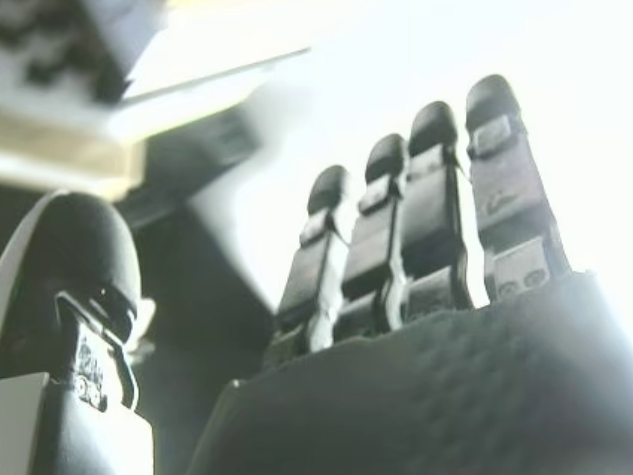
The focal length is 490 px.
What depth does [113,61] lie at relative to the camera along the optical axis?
0.241 m

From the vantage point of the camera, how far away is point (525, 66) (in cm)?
44.8

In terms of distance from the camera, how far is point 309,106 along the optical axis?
24.01 inches

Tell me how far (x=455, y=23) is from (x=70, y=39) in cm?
34.5

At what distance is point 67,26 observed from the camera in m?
0.250

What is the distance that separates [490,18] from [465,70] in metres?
0.049

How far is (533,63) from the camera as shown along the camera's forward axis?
44.2 centimetres

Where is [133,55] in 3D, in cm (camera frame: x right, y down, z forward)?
(-8.4, -8.3, 23.1)

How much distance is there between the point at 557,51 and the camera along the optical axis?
42.7cm

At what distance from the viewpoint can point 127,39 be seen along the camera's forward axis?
229 millimetres

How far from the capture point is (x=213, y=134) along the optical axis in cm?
60.4

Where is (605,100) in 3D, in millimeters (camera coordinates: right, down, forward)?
(244, -115, 421)

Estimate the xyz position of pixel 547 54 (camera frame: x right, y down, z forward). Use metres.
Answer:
(0.199, -0.157, 0.433)

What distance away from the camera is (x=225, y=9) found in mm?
244
